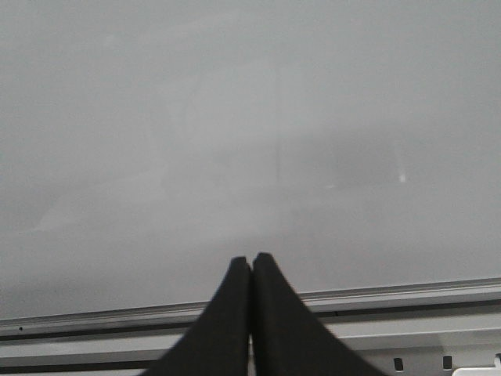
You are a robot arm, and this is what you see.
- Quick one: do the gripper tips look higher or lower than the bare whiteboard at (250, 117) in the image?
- lower
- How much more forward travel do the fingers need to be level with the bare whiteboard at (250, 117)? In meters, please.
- 0.117 meters
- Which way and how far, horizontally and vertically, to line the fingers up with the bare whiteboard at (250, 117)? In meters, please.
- left 0.001 meters, up 0.027 meters
